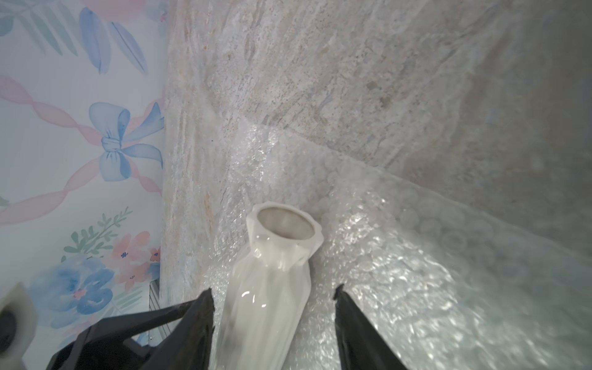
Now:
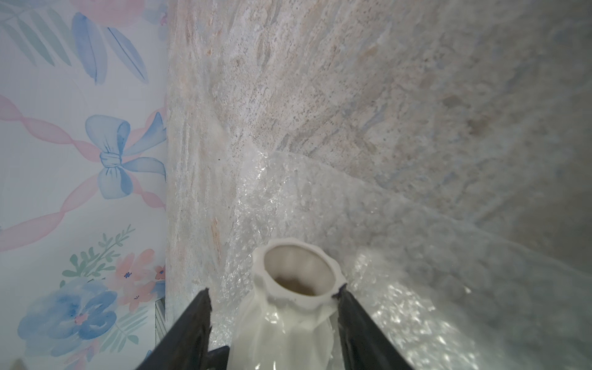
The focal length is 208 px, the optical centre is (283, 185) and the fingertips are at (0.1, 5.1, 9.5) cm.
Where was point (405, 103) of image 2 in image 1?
[345, 87]
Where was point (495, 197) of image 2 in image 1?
[394, 148]
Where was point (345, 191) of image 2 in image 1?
[309, 156]
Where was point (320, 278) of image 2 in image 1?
[296, 228]
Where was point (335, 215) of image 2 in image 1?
[305, 175]
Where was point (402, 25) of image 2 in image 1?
[343, 32]
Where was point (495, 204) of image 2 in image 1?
[394, 153]
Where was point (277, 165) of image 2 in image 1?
[263, 137]
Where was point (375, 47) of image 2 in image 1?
[327, 46]
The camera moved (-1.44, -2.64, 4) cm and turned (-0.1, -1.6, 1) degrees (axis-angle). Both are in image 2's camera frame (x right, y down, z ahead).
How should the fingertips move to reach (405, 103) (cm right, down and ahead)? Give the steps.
In image 1: (345, 87)
Lens distortion: small
Corrected for the turn = (345, 87) rotated by (0.1, 1.6, -1) degrees = (350, 85)
Disparity in x = 350 - 405 = -55 px
Pixels from centre = 350 - 283 = 67 px
Depth = (focal length · move right - pixels from centre · move ahead) / disparity = (208 · (-1.44) - 67 · 4) / (-55) = (-299.52 - 268) / (-55) = -567.52 / (-55) = 10.3 cm
Right of the camera ≈ 6.1 cm
Down from the camera ≈ -3.8 cm
From the fingertips = (right, down, depth) - fingertips = (6.1, -3.8, 10.3) - (0.1, 5.1, 9.5) = (6.0, -8.9, 0.8) cm
Between the fingers? no
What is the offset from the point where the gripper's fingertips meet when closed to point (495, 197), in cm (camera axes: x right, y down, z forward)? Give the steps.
In image 1: (394, 148)
Lens distortion: small
Corrected for the turn = (394, 148) rotated by (0.1, 1.6, -1) degrees = (401, 145)
Disparity in x = 401 - 495 = -94 px
Pixels from centre = 401 - 283 = 118 px
Depth = (focal length · move right - pixels from centre · move ahead) / disparity = (208 · (-1.44) - 118 · 4) / (-94) = (-299.52 - 472) / (-94) = -771.52 / (-94) = 8.2 cm
Right of the camera = (x - centre x) · depth / focal length = (495 - 283) · 8.2 / 208 = 8.4 cm
Down from the camera = (y - centre y) · depth / focal length = (197 - 185) · 8.2 / 208 = 0.5 cm
From the fingertips = (right, down, depth) - fingertips = (8.4, 0.5, 8.2) - (0.1, 5.1, 9.5) = (8.3, -4.6, -1.3) cm
Between the fingers? no
